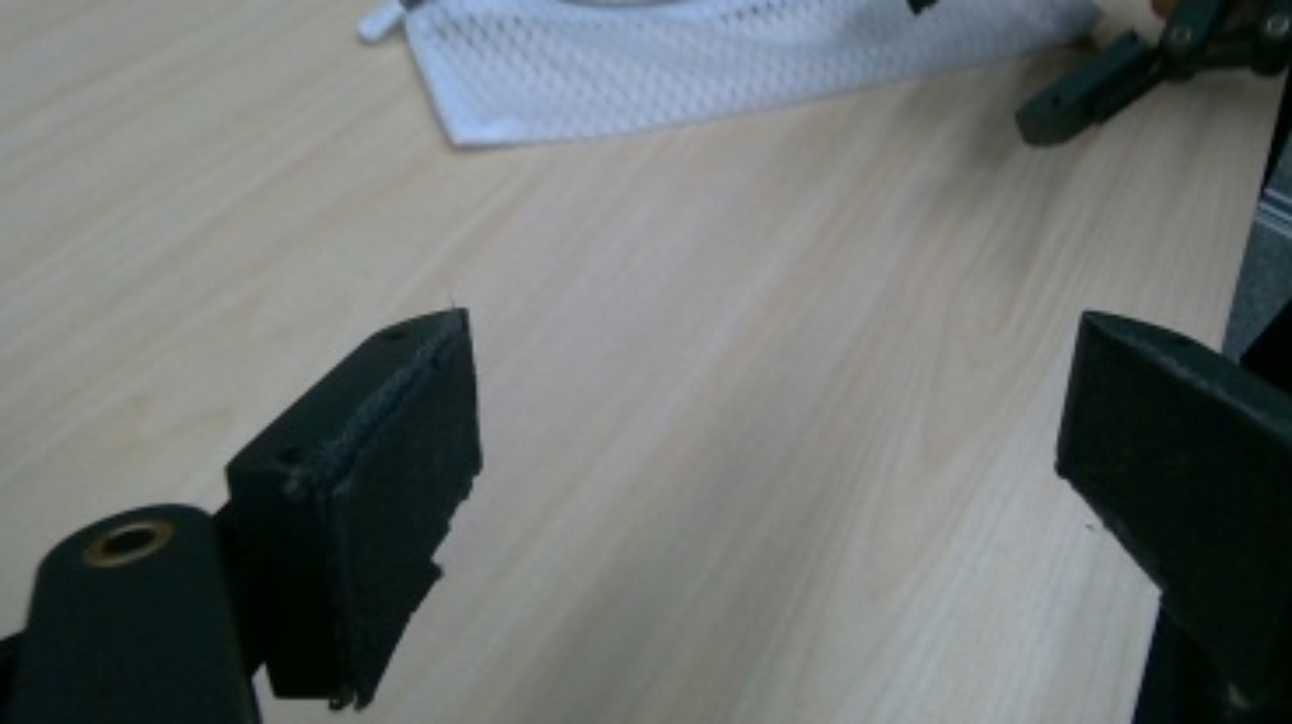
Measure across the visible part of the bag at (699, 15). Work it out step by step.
Actual size ≈ 30.9 cm
Edges: (369, 15), (1097, 15)
Apparent size = 1097 − 369 = 728 px
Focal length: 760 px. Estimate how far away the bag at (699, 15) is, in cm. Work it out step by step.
Distance from the camera = focal length × actual size ÷ apparent size = 760 × 30.9 ÷ 728 = 32.3 cm
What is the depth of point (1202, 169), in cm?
29.6
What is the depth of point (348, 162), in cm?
25.0
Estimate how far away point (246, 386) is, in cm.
20.6
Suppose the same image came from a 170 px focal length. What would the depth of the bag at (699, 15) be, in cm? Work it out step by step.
Distance from the camera = focal length × actual size ÷ apparent size = 170 × 30.9 ÷ 728 = 7.2 cm
